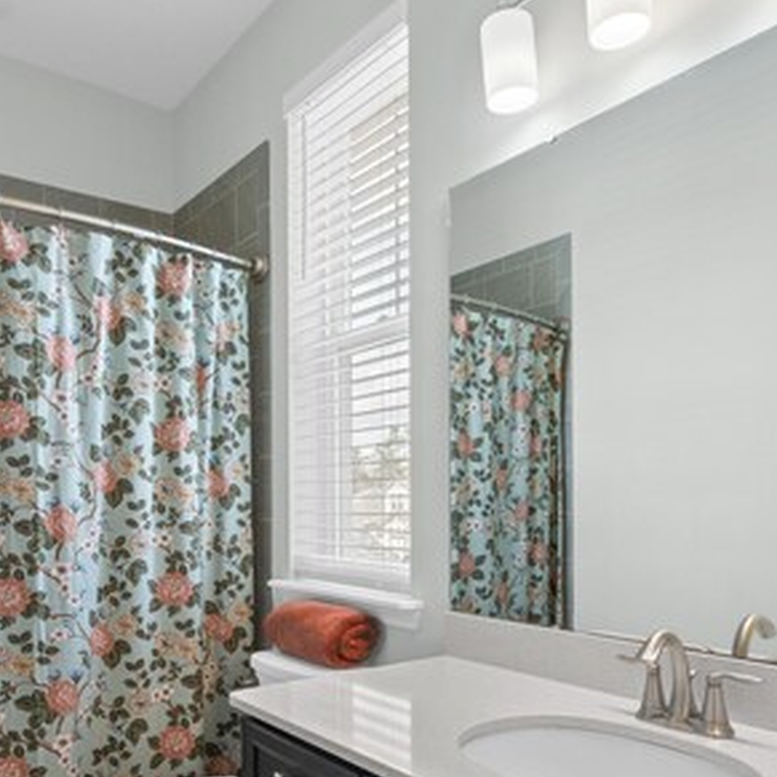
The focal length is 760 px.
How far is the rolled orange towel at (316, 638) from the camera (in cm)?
191.7
